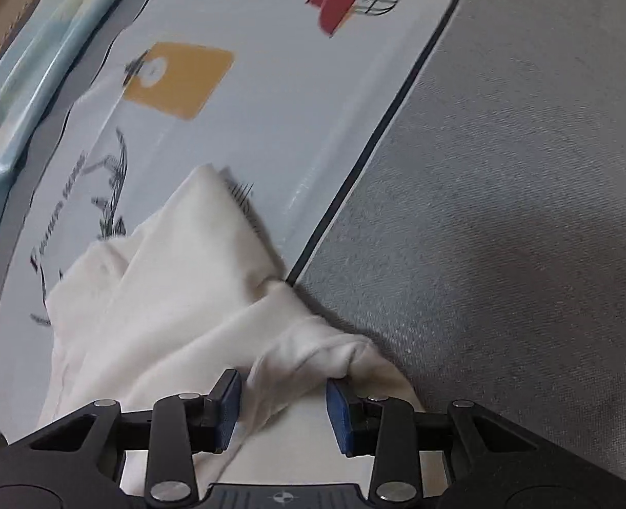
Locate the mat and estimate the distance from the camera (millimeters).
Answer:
[236,151], 220 millimeters

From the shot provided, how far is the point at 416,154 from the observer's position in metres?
0.17

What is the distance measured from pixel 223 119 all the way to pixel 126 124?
0.358 feet

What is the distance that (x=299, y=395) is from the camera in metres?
0.14

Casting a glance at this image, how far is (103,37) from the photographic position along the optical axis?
13.92 inches

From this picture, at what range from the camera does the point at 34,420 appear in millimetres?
261

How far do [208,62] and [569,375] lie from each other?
291 mm

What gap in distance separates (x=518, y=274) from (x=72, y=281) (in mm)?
279

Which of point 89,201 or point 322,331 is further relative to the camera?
point 89,201

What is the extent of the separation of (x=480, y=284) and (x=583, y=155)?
8.1cm

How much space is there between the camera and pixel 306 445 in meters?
0.16

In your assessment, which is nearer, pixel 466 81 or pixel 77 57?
pixel 466 81

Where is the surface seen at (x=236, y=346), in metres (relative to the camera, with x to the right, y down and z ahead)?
(-0.030, 0.035, 0.144)

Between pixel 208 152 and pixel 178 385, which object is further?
pixel 208 152

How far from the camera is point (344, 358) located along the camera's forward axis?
0.13 m

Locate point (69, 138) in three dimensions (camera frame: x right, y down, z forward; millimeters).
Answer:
(-241, -124, 321)

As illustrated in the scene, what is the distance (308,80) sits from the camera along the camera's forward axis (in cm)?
21.1

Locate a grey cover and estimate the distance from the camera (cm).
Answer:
[518,202], 15.1 cm

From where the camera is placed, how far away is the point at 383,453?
6.9 centimetres
